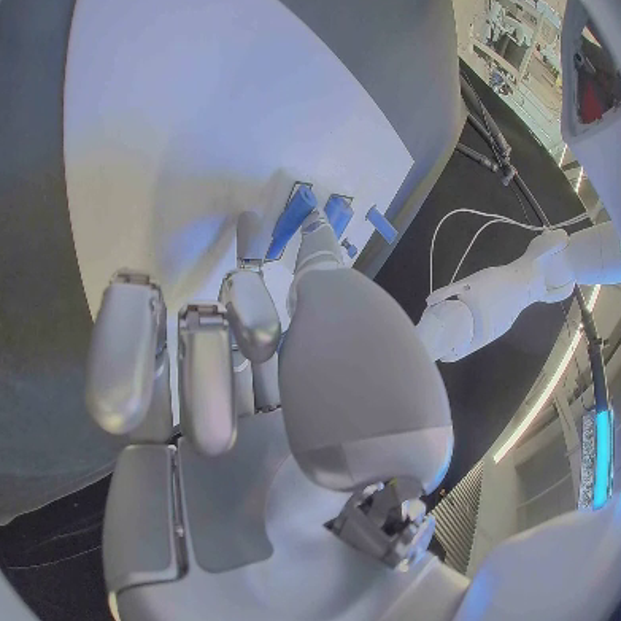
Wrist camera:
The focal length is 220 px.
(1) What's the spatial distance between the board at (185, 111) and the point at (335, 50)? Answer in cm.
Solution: A string stretched from the board at (185, 111) to the point at (335, 50) would measure 9.1 centimetres.
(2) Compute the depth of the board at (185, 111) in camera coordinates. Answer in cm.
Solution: From where the picture was taken, the board at (185, 111) is about 5.9 centimetres away.
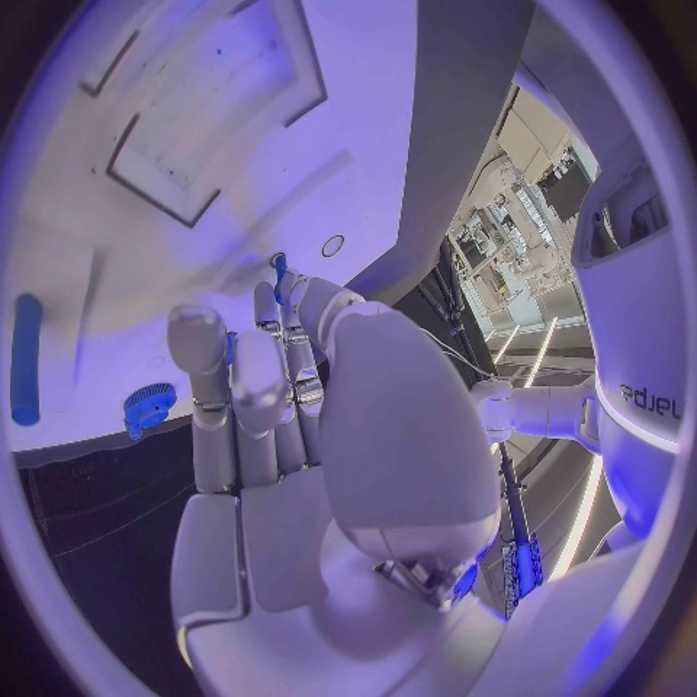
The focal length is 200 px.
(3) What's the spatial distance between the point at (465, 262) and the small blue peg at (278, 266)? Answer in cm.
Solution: A string stretched from the point at (465, 262) to the small blue peg at (278, 266) would measure 328.1 centimetres.
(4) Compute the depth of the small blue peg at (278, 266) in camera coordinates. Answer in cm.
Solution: From where the picture was taken, the small blue peg at (278, 266) is about 13.0 centimetres away.
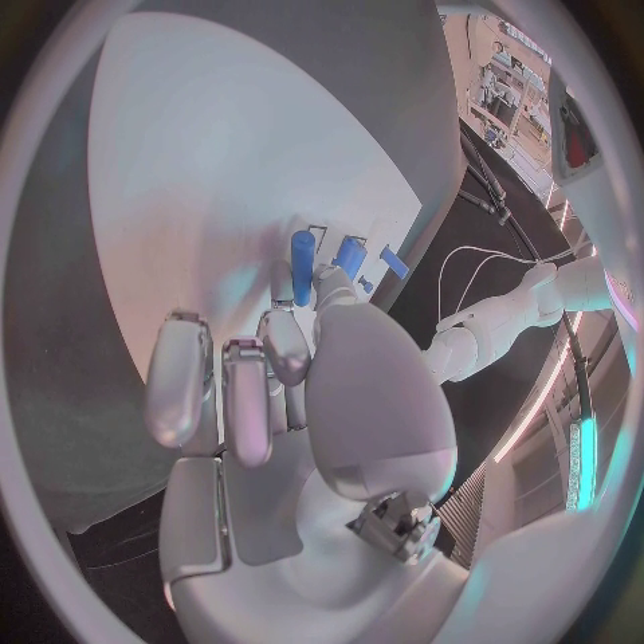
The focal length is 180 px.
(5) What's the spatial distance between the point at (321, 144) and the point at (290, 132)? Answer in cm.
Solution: A string stretched from the point at (321, 144) to the point at (290, 132) would measure 2.4 centimetres.
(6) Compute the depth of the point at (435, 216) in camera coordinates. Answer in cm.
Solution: From where the picture was taken, the point at (435, 216) is about 40.1 centimetres away.
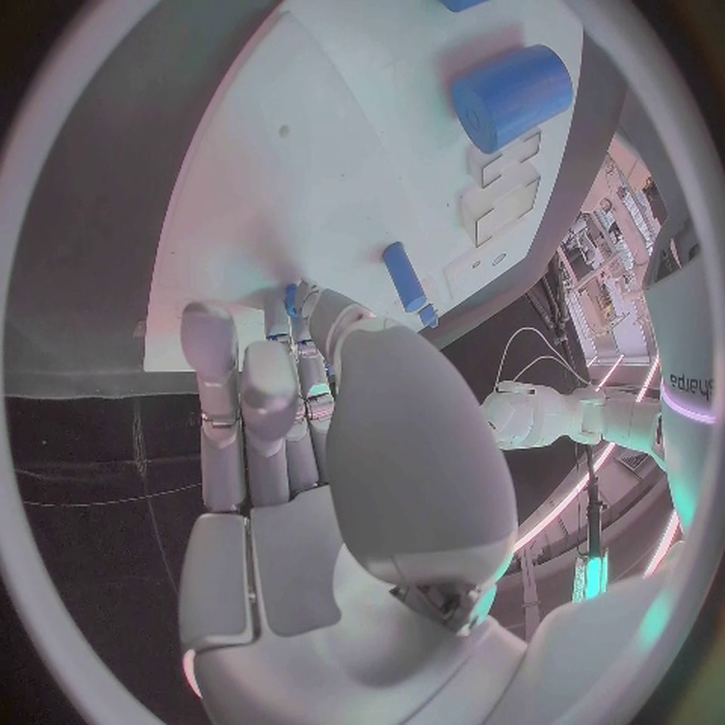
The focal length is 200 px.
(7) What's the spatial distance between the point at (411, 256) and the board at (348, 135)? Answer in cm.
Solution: A string stretched from the point at (411, 256) to the board at (348, 135) would measure 11.5 centimetres.
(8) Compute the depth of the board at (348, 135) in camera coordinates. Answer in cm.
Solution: From where the picture was taken, the board at (348, 135) is about 7.2 centimetres away.
